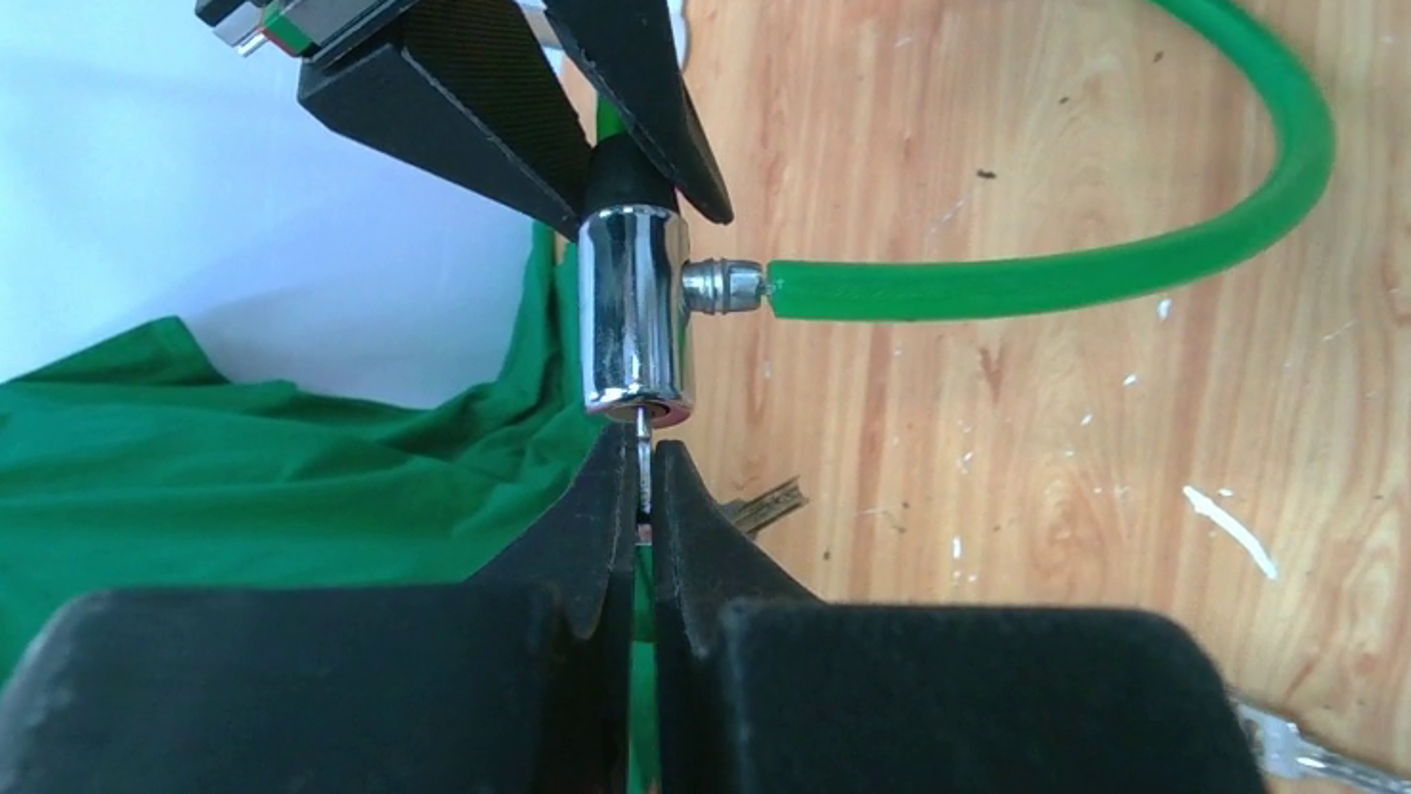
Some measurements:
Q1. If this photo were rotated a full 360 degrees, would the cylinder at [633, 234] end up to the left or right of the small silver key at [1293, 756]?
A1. Left

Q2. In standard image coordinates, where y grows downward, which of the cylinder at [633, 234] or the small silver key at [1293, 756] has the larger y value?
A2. The small silver key

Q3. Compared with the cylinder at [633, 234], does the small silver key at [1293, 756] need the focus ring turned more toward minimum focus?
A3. No

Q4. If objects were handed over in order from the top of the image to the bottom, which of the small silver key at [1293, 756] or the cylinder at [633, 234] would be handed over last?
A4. The small silver key

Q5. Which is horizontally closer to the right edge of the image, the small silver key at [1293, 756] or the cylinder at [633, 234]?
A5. The small silver key

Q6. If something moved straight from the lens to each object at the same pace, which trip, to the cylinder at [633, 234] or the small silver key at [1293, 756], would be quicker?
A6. The cylinder

